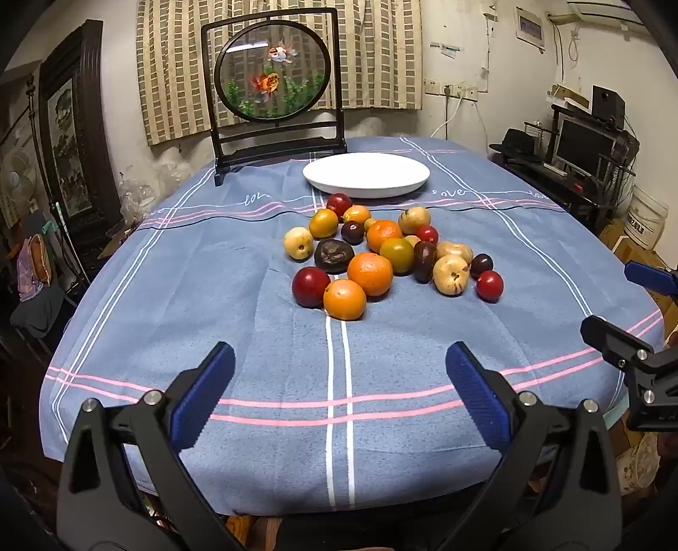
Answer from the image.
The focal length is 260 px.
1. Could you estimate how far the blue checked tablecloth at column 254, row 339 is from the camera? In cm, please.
22.3 cm or so.
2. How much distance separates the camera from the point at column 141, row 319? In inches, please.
It's about 9.5 in away.
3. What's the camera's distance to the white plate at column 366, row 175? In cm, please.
I'd estimate 53.9 cm.
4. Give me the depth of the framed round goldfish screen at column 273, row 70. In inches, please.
Roughly 19.9 in from the viewpoint.
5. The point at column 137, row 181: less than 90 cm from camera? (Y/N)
N
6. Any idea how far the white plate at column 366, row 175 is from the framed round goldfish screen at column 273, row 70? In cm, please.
Approximately 38.0 cm.
